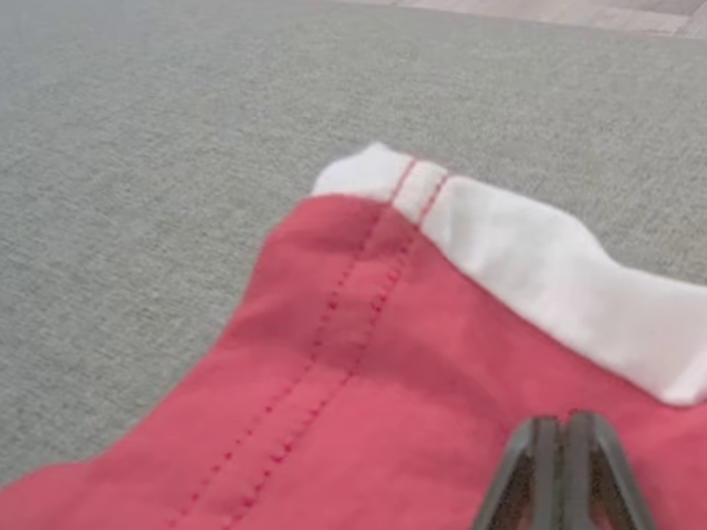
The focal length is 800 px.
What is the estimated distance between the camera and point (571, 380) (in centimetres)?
12.5

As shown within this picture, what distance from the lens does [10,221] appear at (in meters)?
0.233

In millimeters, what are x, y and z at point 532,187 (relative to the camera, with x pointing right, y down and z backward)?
(40, -18, -182)

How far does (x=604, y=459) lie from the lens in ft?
0.297

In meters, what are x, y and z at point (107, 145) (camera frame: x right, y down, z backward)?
(-0.067, -0.033, -0.257)

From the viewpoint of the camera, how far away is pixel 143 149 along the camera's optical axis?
0.247 m

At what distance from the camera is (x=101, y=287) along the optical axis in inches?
7.66

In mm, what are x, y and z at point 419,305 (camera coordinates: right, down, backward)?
(11, 7, -135)

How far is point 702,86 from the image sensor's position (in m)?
0.215

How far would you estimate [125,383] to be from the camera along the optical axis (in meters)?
0.164

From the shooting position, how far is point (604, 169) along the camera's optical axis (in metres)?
0.183

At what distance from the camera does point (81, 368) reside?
0.172m

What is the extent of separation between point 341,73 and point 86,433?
0.496 feet

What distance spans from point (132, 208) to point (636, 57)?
149 millimetres
